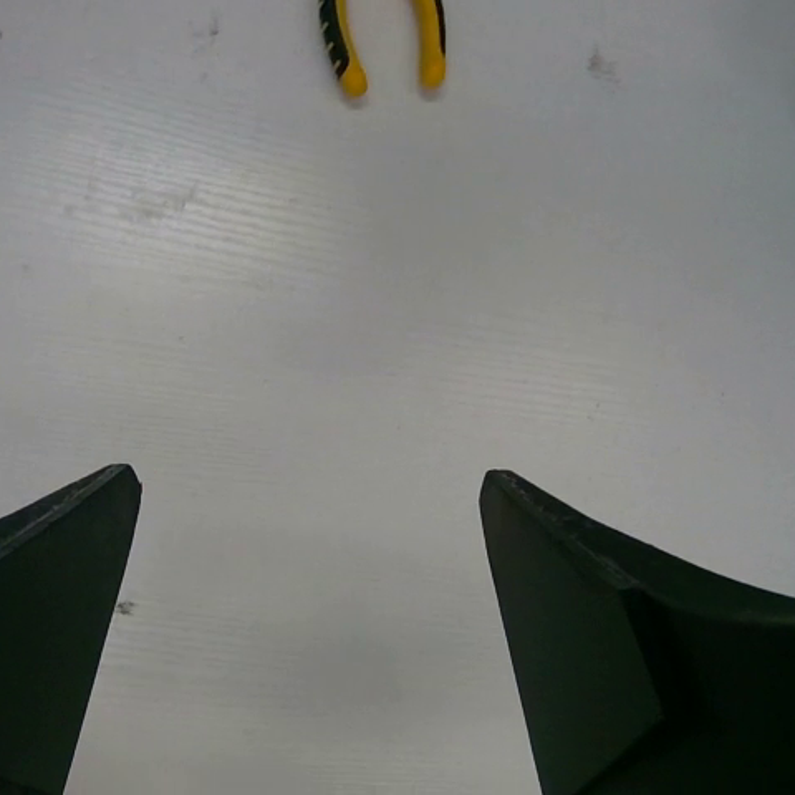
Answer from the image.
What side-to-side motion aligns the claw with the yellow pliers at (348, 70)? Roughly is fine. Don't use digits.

Right: one centimetre

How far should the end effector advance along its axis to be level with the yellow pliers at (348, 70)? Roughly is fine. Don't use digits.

Twenty-two centimetres

